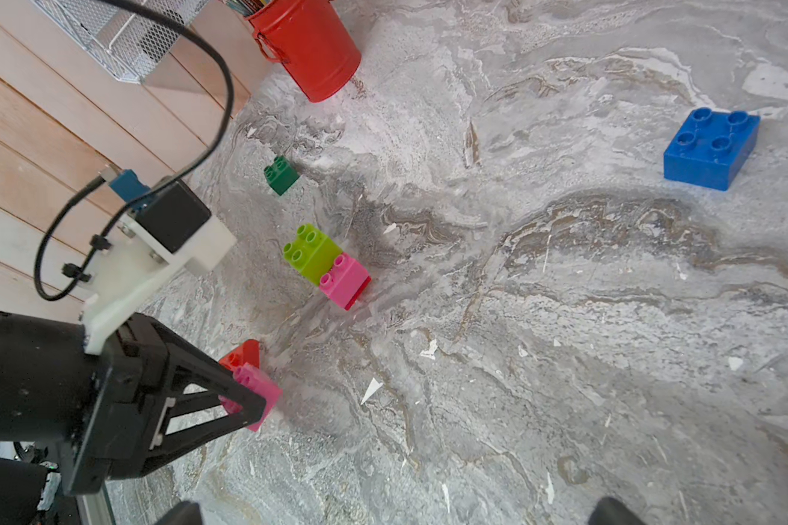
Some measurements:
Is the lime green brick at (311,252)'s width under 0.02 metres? No.
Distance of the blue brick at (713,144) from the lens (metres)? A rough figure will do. Approximately 0.21 metres.
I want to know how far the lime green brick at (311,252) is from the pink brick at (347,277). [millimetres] Approximately 31 millimetres.
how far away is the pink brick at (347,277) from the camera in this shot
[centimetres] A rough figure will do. Approximately 30 centimetres.
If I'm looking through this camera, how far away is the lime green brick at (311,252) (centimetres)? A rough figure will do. Approximately 29 centimetres.
